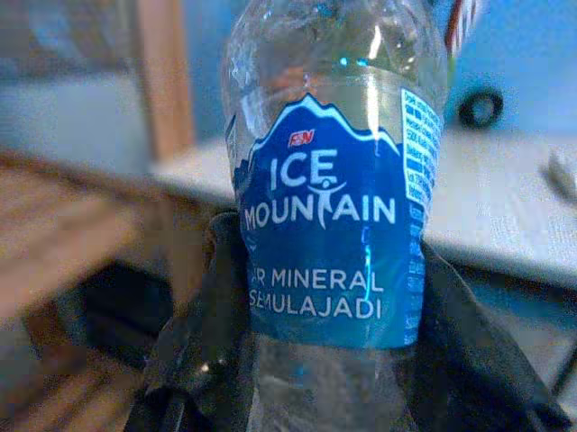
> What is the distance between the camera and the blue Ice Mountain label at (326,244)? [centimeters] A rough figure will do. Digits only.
6
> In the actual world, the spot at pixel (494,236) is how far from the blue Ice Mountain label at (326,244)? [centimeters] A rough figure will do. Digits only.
31
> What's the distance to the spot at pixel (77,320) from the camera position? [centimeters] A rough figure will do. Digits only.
85
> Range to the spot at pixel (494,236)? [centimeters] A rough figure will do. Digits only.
32
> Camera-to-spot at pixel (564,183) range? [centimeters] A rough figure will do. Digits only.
42
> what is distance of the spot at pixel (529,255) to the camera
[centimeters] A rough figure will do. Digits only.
29
